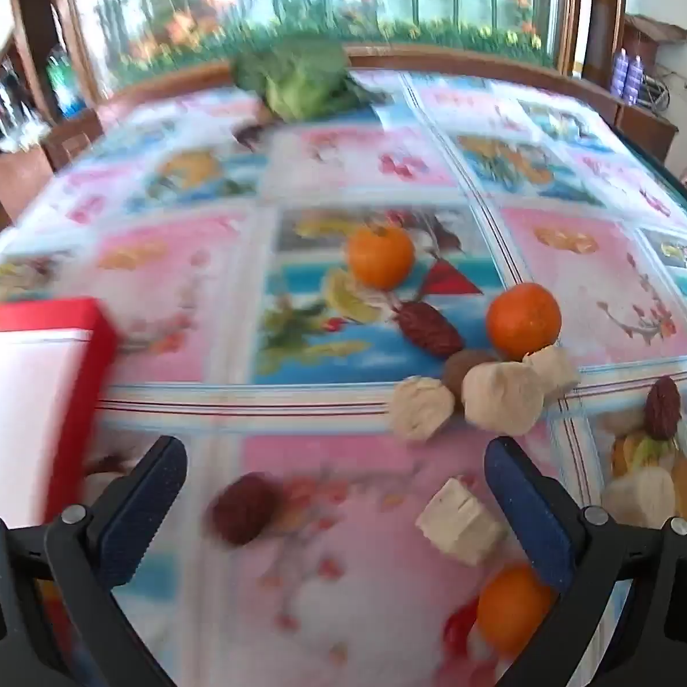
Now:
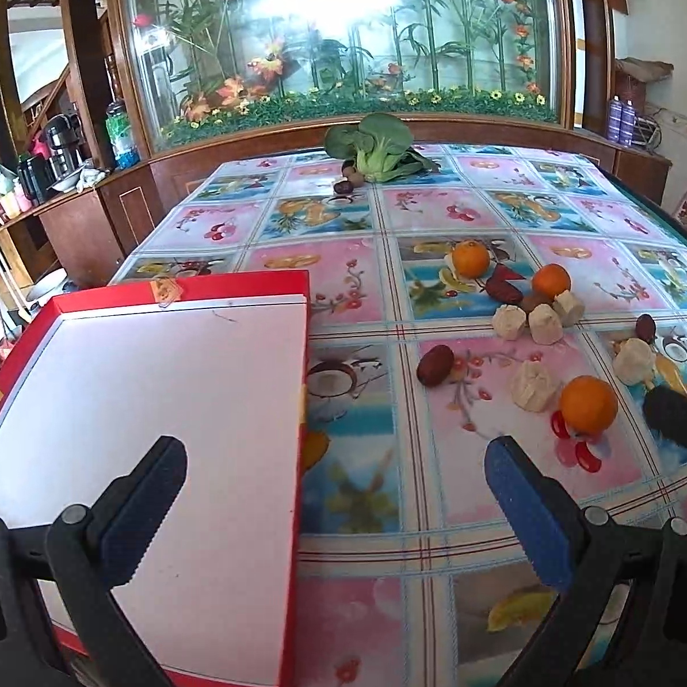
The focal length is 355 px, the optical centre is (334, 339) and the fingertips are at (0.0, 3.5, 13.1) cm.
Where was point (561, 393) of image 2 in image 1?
[484, 587]
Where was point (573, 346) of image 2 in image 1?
[542, 455]
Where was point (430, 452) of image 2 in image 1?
[213, 660]
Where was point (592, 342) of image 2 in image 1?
[577, 440]
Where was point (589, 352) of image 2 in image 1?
[567, 466]
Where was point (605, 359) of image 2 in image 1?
[591, 483]
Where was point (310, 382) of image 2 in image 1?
[79, 493]
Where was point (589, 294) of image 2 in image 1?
[589, 328]
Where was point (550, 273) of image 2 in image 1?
[522, 305]
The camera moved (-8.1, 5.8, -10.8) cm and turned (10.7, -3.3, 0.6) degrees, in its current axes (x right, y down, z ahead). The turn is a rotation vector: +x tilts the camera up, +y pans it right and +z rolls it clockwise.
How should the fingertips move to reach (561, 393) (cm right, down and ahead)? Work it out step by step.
In image 1: (484, 587)
Lens distortion: too large to triangulate
Depth by eye: about 16.4 cm
Right of the camera: about 12.5 cm
Down from the camera: about 3.0 cm
From the fingertips = (right, down, depth) - fingertips = (12.5, 3.0, 16.4) - (0.0, 3.5, 13.1) = (12.5, -0.5, 3.3) cm
Between the fingers? no
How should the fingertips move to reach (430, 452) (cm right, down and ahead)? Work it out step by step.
In image 1: (213, 660)
Lens distortion: too large to triangulate
Depth by eye: about 16.8 cm
Right of the camera: about 4.8 cm
Down from the camera: about 5.7 cm
From the fingertips = (right, down, depth) - fingertips = (4.8, 5.7, 16.8) - (0.0, 3.5, 13.1) = (4.8, 2.2, 3.7) cm
Between the fingers? no
